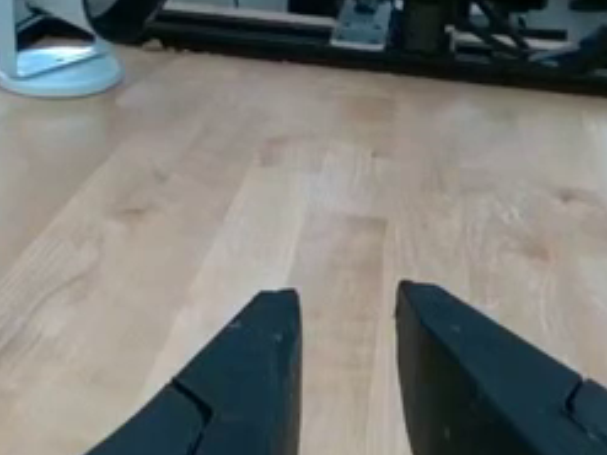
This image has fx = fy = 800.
**Question:** How much distance separates the camera from the point at column 591, row 409?
1) 108 mm
2) 72 mm
**Answer:** 2) 72 mm

**Question:** How much distance separates the camera from the point at column 65, row 370?
1) 122 mm
2) 348 mm
3) 206 mm
**Answer:** 2) 348 mm

**Question:** How much distance separates the camera from the point at column 74, row 92?
1) 632 mm
2) 1237 mm
**Answer:** 1) 632 mm

